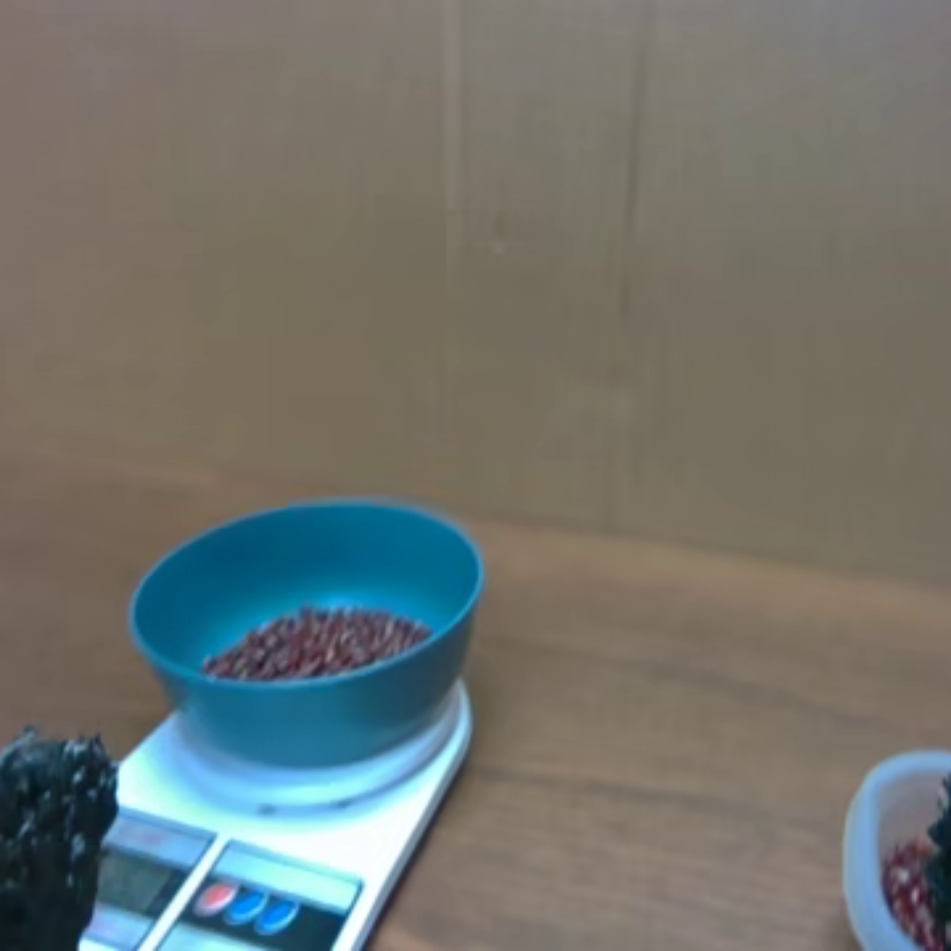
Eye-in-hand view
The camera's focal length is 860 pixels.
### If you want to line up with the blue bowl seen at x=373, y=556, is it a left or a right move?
left

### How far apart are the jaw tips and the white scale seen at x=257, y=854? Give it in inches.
12.8 inches

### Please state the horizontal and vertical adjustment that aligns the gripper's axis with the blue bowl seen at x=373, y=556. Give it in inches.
left by 3.8 inches and down by 7.1 inches

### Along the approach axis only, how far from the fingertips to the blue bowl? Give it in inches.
14.2 inches

